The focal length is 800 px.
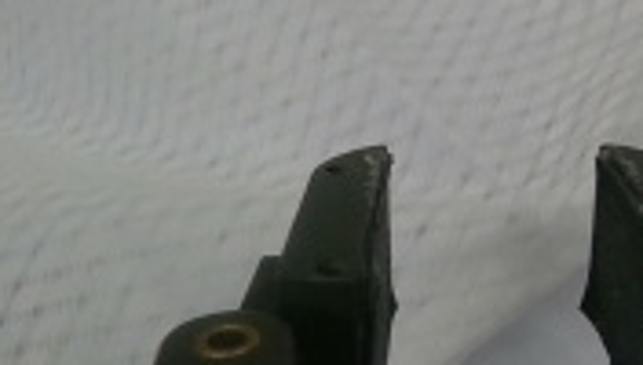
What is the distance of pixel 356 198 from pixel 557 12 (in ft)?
0.35

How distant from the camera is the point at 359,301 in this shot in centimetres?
7.8

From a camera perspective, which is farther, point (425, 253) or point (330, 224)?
point (425, 253)

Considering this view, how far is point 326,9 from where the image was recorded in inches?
7.88

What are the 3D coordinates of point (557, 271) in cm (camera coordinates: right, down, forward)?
(4.4, 1.7, 14.4)

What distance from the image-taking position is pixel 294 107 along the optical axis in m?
0.19

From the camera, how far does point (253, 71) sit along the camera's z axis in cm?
19.9

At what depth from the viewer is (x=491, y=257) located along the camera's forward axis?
0.15 metres

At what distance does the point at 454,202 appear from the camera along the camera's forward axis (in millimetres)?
161

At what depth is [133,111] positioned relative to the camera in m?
0.21

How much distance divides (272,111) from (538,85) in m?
0.06

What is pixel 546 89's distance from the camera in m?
0.17

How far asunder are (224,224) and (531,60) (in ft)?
0.25

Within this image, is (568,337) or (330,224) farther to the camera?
(568,337)

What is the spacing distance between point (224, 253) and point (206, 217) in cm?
1.1

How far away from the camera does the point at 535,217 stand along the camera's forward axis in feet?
0.50

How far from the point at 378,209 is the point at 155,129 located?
0.12 m

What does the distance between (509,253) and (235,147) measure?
0.07 m

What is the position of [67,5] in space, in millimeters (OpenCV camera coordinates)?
(-71, -50, 240)

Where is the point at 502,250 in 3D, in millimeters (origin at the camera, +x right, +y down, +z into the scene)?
(36, 13, 151)
